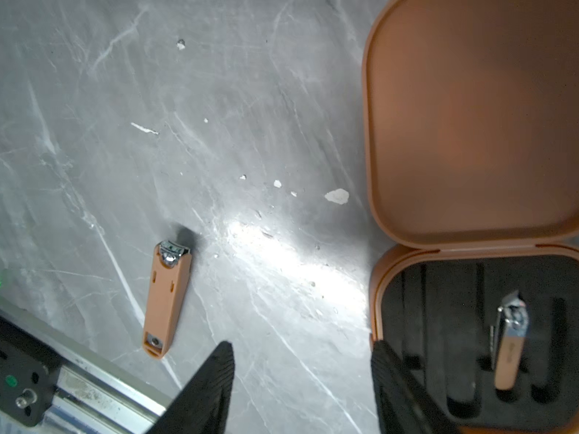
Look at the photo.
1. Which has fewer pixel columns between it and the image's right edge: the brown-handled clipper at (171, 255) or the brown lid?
The brown lid.
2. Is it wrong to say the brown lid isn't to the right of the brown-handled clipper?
Yes.
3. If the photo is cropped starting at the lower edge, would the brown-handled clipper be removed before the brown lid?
Yes.
